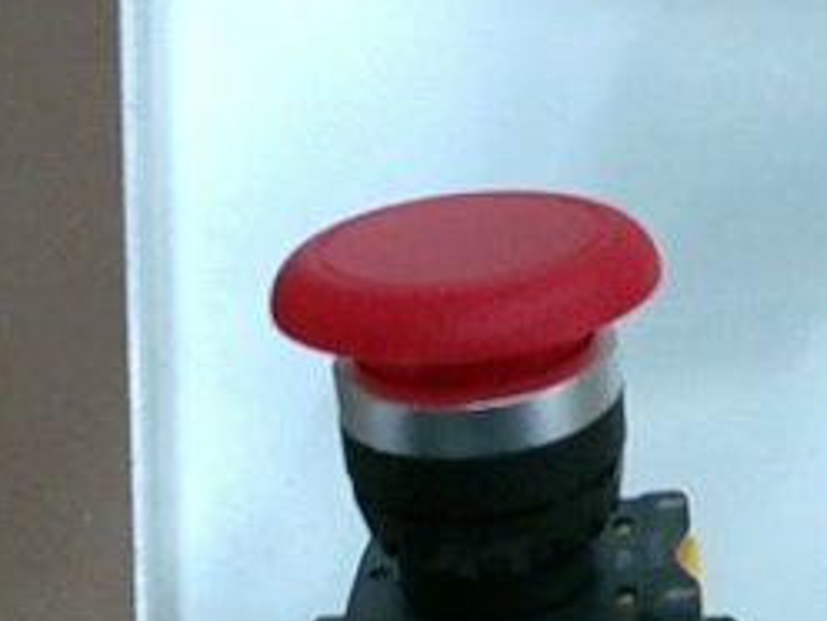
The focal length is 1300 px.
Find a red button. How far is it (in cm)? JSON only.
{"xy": [461, 298], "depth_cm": 12.5}
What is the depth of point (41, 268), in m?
0.358
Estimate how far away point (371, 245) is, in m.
0.137
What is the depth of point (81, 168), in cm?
35.0
